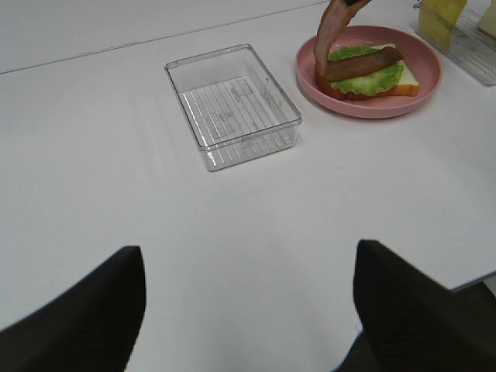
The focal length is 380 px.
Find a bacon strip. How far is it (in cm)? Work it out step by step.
Pixel: (350, 67)
Opposite edges: (326, 73), (402, 55)
Size in pixels = √((402 - 326)² + (73 - 55)²) = 78 px
Actual size ≈ 11.6 cm
Distance from the camera = focal length · actual size / size in pixels = 380 · 11.6 / 78 = 56.5 cm
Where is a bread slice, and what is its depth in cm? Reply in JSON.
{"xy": [407, 87], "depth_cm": 53.8}
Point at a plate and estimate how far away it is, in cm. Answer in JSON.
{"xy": [422, 61], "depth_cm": 57.8}
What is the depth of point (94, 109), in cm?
56.5
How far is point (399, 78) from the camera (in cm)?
53.8
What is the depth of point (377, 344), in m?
0.10
